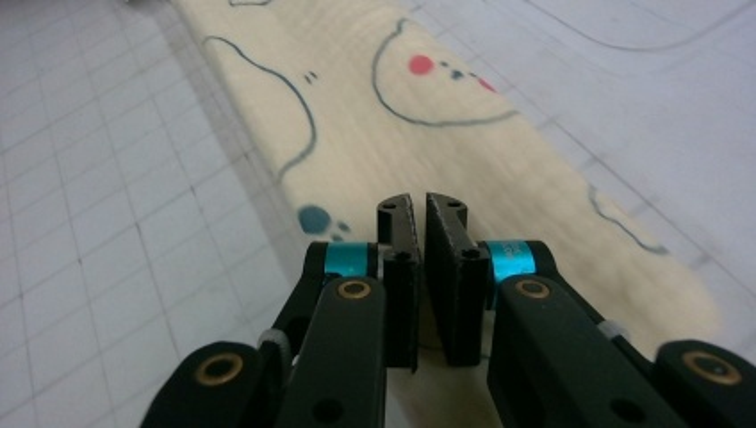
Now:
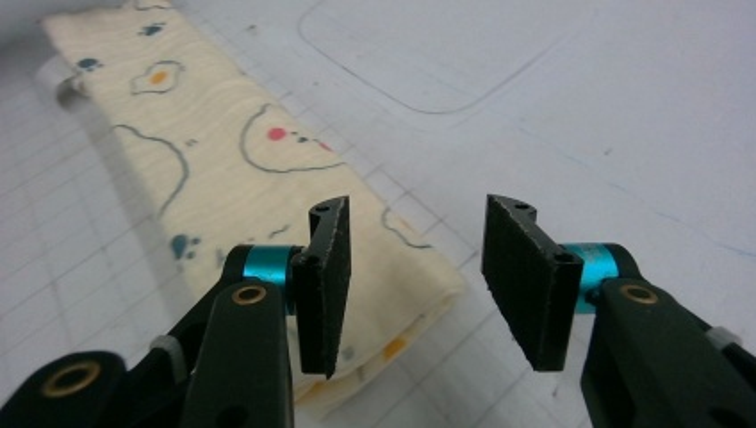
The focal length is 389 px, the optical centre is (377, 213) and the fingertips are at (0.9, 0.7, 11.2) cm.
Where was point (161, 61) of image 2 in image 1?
out of view
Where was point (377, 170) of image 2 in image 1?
[550, 123]
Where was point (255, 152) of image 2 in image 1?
[393, 93]
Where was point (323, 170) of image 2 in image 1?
[489, 124]
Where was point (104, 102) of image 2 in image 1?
[199, 14]
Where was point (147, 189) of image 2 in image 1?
[259, 136]
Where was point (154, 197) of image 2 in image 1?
[270, 148]
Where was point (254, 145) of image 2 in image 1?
[390, 82]
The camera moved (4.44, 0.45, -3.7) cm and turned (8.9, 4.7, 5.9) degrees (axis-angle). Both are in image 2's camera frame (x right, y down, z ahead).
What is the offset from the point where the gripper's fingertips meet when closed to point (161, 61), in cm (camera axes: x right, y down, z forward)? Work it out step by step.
Match in image 1: out of view, so can't triangulate
Depth by eye ≈ 21.8 cm
Right of the camera = (x − centre x) × depth / focal length = (161 − 377) × 21.8 / 389 = -12.1 cm
Down from the camera = (y − centre y) × depth / focal length = (61 − 213) × 21.8 / 389 = -8.5 cm
From the fingertips = (right, down, depth) − fingertips = (-12.1, -8.5, 21.8) − (0.9, 0.7, 11.2) = (-13.0, -9.2, 10.6) cm
Would the fingertips close on that exact spot? no
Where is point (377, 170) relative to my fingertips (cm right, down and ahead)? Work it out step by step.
Match in image 1: (550, 123)
Lens distortion: small
Corrected for the turn = (550, 123) rotated by (-8.9, -4.7, -5.9) degrees = (503, 172)
Shift in x = 503 − 377 = 126 px
Pixels from centre = 503 − 377 = 126 px
Depth = (focal length × move right − pixels from centre × move ahead) / shift = (389 × 4.44 − 126 × (-3.7)) / 126 = (1727.16 − (-466.2)) / 126 = 2193.36 / 126 = 17.4 cm
Right of the camera = (x − centre x) × depth / focal length = (377 − 377) × 17.4 / 389 = 0.0 cm
Down from the camera = (y − centre y) × depth / focal length = (170 − 213) × 17.4 / 389 = -1.9 cm
From the fingertips = (right, down, depth) − fingertips = (0.0, -1.9, 17.4) − (0.9, 0.7, 11.2) = (-0.9, -2.6, 6.2) cm
Would the fingertips close on that exact spot? no
